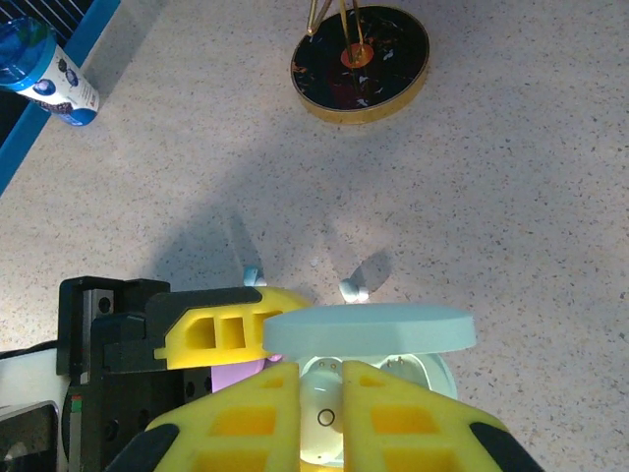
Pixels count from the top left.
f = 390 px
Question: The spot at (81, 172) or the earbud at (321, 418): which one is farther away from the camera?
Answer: spot at (81, 172)

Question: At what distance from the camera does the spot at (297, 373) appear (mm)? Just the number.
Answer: 83

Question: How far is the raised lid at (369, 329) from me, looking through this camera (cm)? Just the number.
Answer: 9.1

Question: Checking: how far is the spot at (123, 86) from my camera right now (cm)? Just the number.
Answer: 53.7

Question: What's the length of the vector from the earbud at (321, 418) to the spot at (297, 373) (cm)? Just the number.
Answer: 2.6

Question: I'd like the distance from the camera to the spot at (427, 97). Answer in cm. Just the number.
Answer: 40.8

